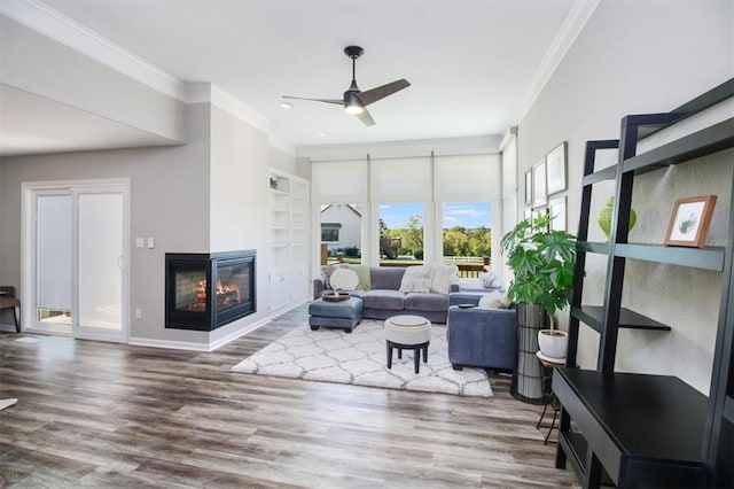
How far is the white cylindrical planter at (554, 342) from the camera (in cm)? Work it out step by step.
Edge pixels: (537, 343), (567, 343)
Physical span ≈ 21.0 cm
Apparent span = 567 − 537 = 30 px
Focal length ≈ 340 px
Depth = focal length × physical span ÷ apparent span = 340 × 21.0 ÷ 30 = 238.0 cm
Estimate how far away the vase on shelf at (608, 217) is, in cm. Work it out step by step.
Edge pixels: (612, 196), (608, 240)
Physical span ≈ 24.5 cm
Apparent span = √((612 − 608)² + (240 − 196)²) = 44 px
Depth = focal length × physical span ÷ apparent span = 340 × 24.5 ÷ 44 = 189.3 cm
